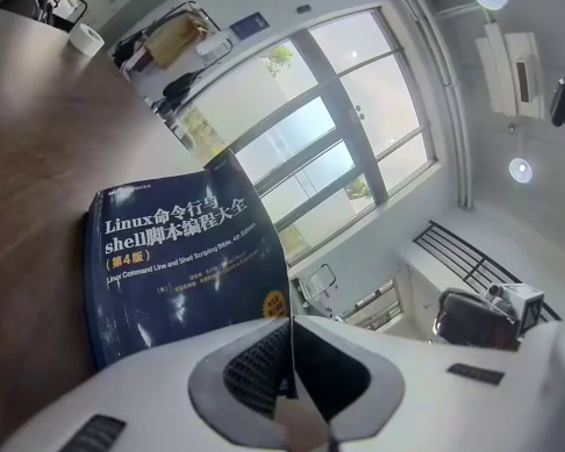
Depth reading at point 415,275?
Maybe 3.85 m.
what is distance of point 408,155 to the camera
Roughly 3.17 m from the viewpoint.
What is the distance between the camera and point 307,149?
2.79 m.
